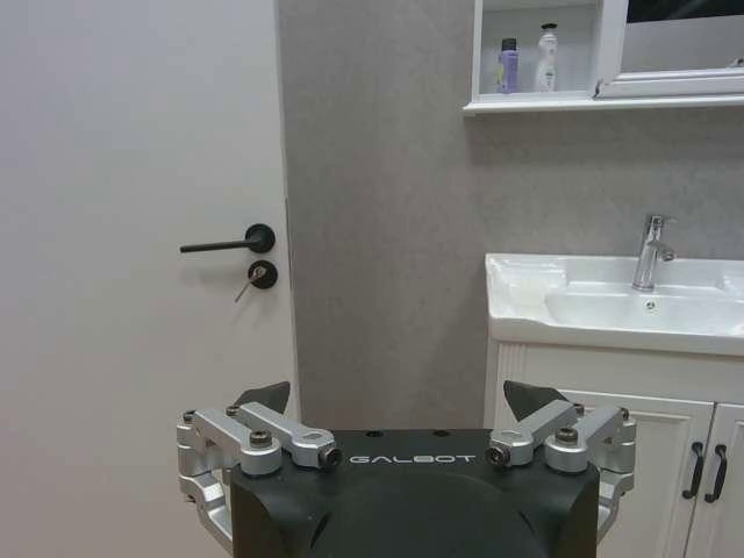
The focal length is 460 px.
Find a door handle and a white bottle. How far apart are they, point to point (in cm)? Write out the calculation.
Door handle: pixel (259, 241), depth ≈ 68.7 cm
White bottle: pixel (549, 43), depth ≈ 85.7 cm
Difference in the image plane ≈ 63.5 cm
Depth difference = 85.7 − 68.7 = 17.0 cm
Distance = √(difference in the image plane² + depth difference²) = √(63.5² + 17.0²) = 65.7 cm
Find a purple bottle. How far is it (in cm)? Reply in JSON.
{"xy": [509, 57], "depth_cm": 92.7}
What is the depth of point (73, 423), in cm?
55.6
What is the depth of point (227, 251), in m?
0.690
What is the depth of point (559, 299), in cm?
96.1
